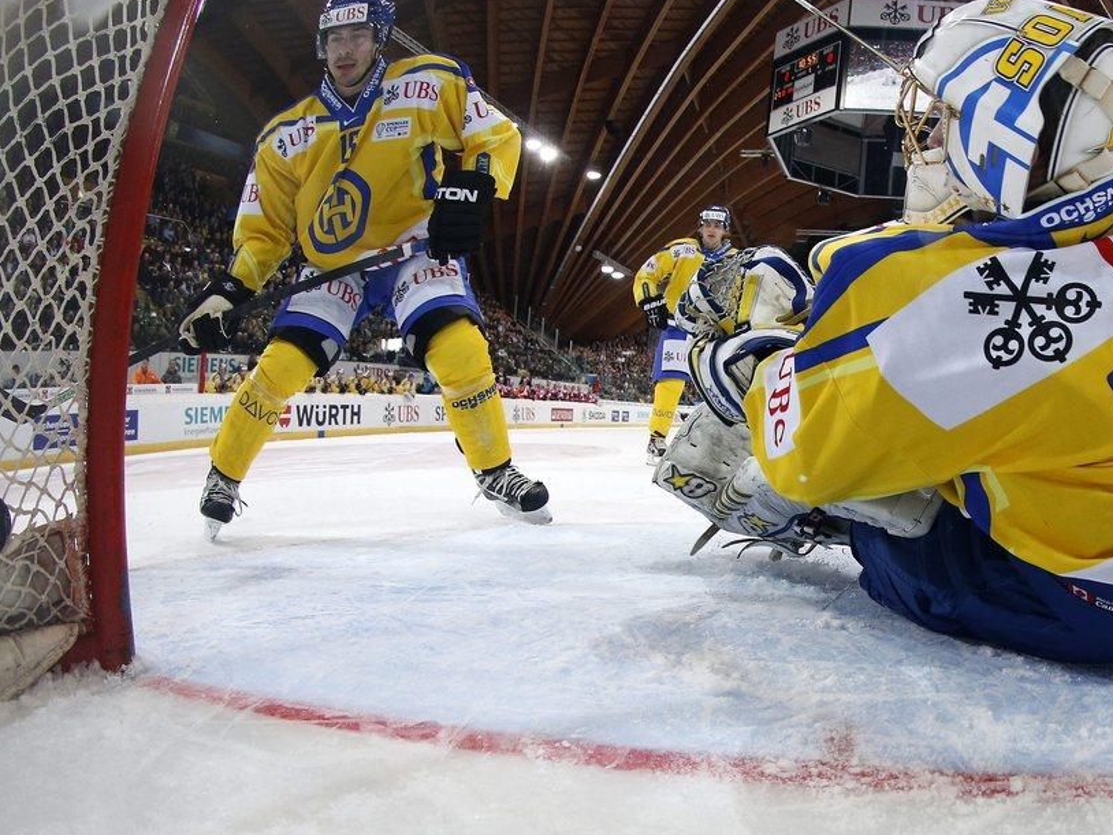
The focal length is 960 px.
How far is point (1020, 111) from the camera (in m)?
1.279
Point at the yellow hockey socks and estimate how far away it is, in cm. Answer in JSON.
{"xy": [469, 394], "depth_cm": 268.5}
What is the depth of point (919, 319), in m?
1.286
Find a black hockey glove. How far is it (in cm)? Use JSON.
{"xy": [460, 215], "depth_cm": 253.7}
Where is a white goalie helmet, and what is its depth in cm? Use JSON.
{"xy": [1015, 108], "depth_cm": 128.3}
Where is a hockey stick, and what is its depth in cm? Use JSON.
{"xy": [253, 308], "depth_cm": 262.8}
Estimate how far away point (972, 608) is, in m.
1.508
